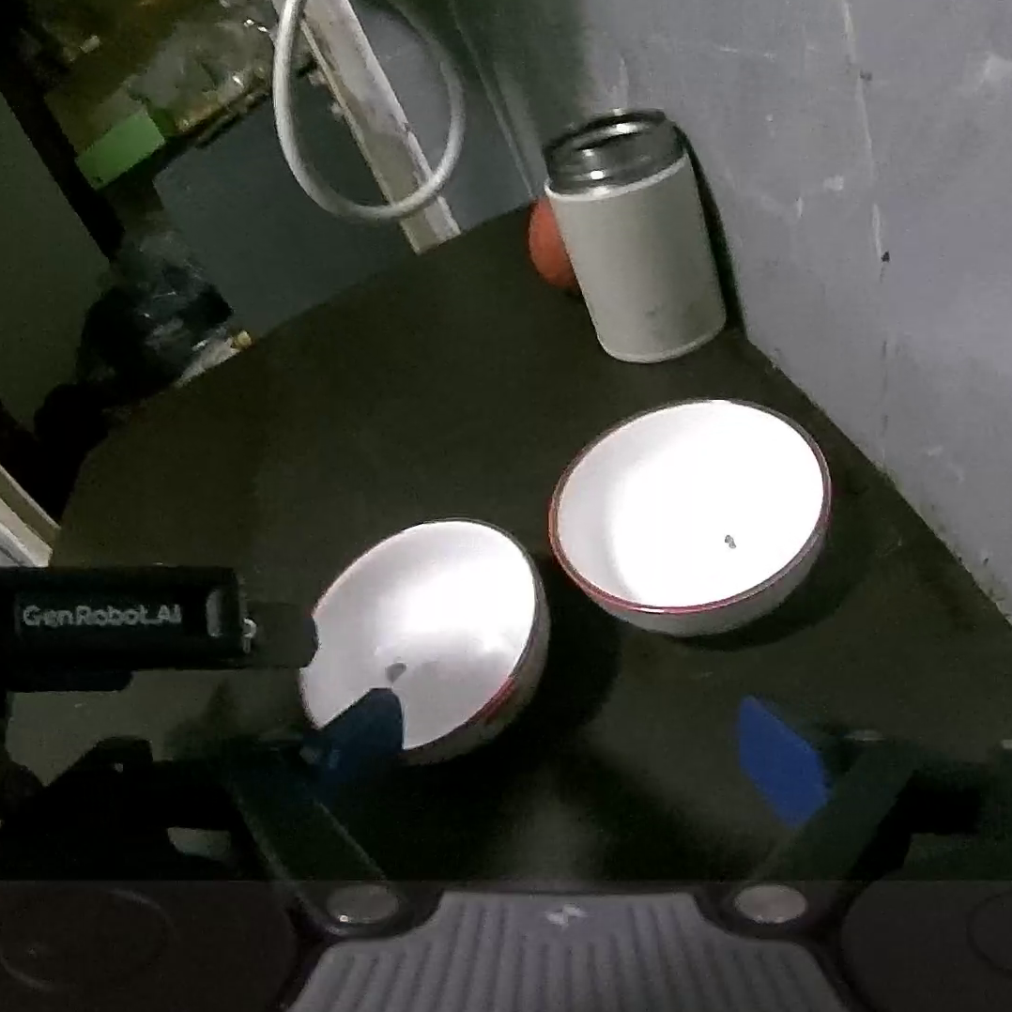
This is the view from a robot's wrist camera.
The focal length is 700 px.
1. Let me know whether the white bowl at (x=691, y=519) exceeds 4 in in width. Reply YES or NO.
NO
